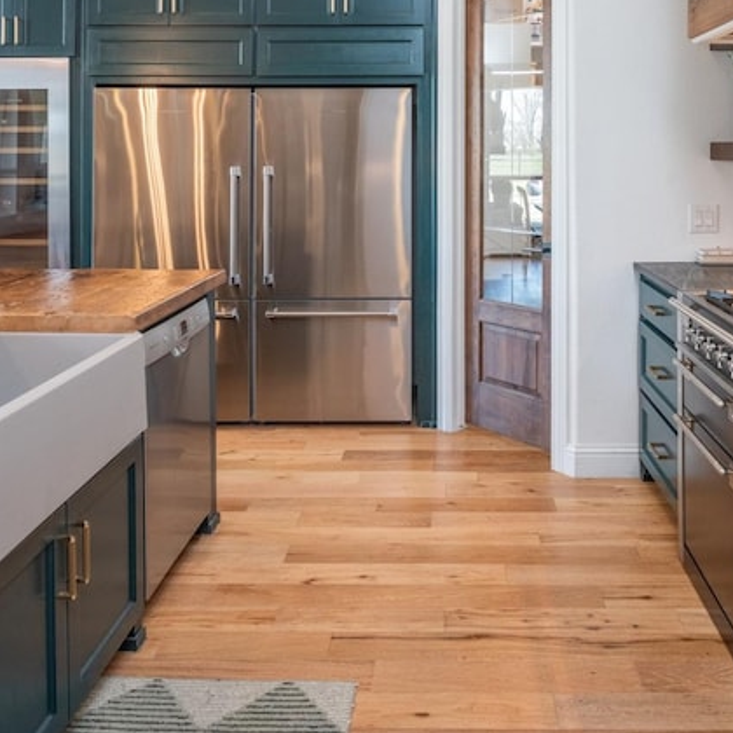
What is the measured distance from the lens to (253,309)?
529cm

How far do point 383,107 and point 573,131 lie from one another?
1.23 meters

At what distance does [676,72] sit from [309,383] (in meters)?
2.34

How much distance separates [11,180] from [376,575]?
10.3ft

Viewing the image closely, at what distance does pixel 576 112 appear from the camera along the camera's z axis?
419cm

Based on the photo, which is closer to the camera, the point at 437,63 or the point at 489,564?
the point at 489,564

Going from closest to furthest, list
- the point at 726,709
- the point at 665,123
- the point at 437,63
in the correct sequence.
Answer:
the point at 726,709 → the point at 665,123 → the point at 437,63

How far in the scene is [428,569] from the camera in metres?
3.37

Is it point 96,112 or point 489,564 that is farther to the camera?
point 96,112

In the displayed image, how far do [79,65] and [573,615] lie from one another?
3793 millimetres

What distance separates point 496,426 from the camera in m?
5.05

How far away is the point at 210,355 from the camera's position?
368 centimetres

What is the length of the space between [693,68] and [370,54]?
166 centimetres

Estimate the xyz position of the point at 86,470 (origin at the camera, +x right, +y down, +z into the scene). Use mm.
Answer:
(-607, 225, 2324)

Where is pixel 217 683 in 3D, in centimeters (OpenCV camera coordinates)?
(-37, 78, 264)

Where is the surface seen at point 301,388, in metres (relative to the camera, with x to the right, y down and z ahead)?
(-0.33, 0.11, 5.34)

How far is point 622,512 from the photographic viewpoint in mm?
3881

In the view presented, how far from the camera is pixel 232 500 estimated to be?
4.15m

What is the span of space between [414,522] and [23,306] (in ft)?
5.34

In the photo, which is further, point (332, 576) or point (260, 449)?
point (260, 449)

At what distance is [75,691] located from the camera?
2.32 metres

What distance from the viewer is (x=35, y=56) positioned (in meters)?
5.29

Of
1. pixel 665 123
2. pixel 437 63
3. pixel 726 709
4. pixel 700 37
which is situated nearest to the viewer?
pixel 726 709
